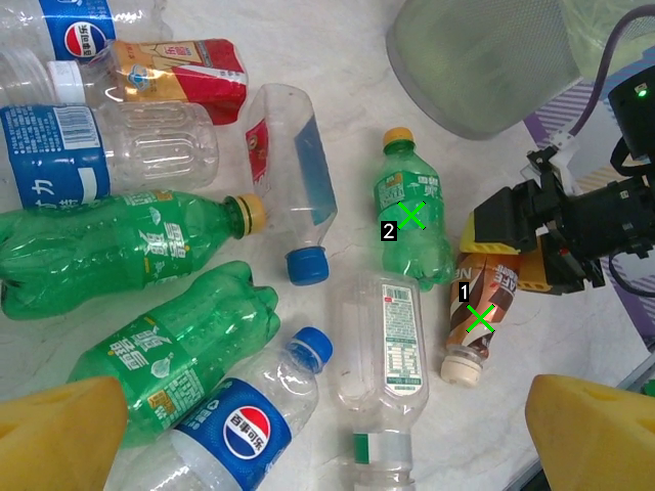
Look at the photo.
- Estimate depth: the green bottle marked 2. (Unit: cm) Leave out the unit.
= 35
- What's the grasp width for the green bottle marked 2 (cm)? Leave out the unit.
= 6
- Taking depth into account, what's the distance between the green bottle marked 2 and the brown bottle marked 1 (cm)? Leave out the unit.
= 11
